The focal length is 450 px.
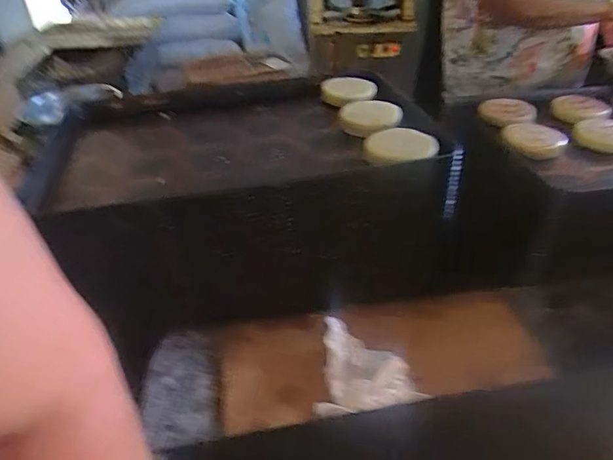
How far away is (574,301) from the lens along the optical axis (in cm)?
69.1

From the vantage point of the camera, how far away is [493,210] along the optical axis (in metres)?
0.739

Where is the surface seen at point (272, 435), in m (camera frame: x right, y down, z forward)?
(-0.040, 0.243, 0.535)

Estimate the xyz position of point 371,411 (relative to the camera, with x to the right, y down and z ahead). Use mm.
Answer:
(80, 223, 555)

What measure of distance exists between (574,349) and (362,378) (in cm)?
31.0

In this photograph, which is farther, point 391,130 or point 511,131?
point 511,131

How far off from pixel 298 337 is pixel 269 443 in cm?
16.0

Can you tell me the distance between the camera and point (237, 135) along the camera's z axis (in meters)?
0.752

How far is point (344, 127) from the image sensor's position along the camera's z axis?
0.745m

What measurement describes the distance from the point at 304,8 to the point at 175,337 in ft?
7.836

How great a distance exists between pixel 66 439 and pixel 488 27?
115.3 cm

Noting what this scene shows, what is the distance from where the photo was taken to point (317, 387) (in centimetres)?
58.2

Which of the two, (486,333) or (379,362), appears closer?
(379,362)

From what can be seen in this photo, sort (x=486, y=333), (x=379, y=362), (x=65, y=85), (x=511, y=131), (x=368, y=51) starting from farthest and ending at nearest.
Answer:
(x=368, y=51)
(x=65, y=85)
(x=511, y=131)
(x=486, y=333)
(x=379, y=362)

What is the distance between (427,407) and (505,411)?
8.8 centimetres

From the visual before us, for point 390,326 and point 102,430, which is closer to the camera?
point 102,430

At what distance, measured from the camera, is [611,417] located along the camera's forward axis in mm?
512

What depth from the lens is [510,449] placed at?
1.683 ft

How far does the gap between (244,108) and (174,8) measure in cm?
211.8

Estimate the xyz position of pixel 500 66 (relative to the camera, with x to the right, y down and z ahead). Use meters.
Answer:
(0.466, -0.392, 1.087)

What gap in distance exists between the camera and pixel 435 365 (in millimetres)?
633

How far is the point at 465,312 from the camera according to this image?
0.687 m

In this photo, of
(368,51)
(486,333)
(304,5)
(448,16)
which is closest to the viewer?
(486,333)
